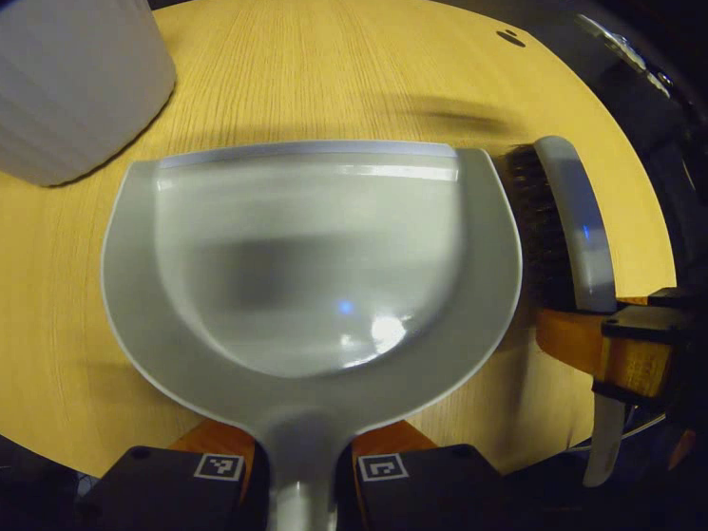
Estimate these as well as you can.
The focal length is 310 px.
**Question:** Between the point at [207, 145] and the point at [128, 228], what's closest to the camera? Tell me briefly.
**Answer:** The closer one is the point at [128, 228].

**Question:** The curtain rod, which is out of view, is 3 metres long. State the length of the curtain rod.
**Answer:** The curtain rod is 3 metres long.

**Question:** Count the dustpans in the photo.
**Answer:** There is one dustpan.

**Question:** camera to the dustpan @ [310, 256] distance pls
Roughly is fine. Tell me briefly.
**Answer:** Maybe 129 mm.

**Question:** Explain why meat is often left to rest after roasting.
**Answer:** Resting lets the juices settle back into the meat so that fewer run out when it is sliced.

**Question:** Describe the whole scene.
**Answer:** A gripper with orange fingers holds a grey dustpan by its handle over a rounded wooden table. On the right, another gripper holds a grey brush with dark bristles. Part of a pale ribbed container is visible in the upper left corner.

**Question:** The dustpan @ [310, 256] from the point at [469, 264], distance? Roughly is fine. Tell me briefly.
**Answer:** Best guess: 73 mm.

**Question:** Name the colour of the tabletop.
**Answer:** Light yellowish wood

